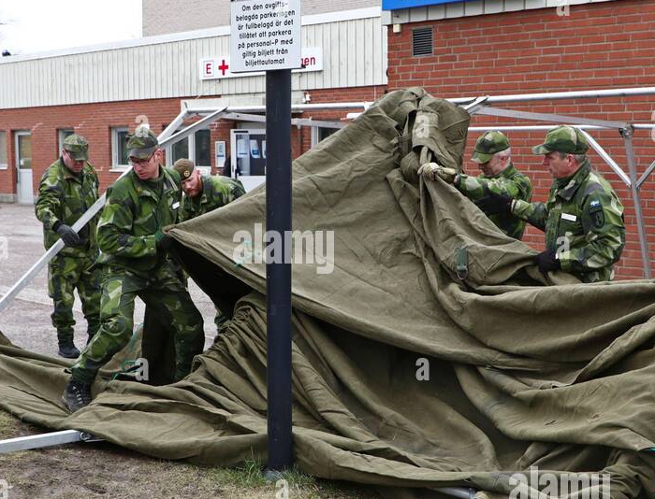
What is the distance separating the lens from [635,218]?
424 inches

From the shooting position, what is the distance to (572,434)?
15.6 ft

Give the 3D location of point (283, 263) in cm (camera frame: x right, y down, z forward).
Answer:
(-23, 7, 536)

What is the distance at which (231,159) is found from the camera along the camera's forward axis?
976 inches

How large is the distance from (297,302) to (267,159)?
0.96 metres

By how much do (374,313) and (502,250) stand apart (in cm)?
77

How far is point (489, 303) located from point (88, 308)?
4.73 metres

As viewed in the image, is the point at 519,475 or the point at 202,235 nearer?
the point at 519,475

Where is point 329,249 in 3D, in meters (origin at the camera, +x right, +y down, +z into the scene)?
(0.01, 0.00, 6.26)

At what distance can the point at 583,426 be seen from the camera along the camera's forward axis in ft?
15.6

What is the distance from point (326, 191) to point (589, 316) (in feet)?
6.18

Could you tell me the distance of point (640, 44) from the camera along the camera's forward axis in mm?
10802

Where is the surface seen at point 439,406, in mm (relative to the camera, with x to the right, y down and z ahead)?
(597, 843, 5668)

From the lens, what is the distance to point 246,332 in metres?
6.19

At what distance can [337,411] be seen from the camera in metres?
5.63

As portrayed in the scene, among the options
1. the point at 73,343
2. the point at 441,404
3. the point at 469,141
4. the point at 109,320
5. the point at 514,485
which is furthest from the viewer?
the point at 469,141

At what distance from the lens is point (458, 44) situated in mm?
12114

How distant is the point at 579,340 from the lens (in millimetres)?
5182

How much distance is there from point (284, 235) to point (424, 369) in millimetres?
1127

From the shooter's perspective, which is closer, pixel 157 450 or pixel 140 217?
pixel 157 450

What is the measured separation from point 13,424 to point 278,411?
80.9 inches

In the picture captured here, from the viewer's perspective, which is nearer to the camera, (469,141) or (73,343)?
(73,343)

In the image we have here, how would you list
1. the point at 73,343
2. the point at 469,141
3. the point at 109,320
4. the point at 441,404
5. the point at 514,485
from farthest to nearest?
the point at 469,141
the point at 73,343
the point at 109,320
the point at 441,404
the point at 514,485
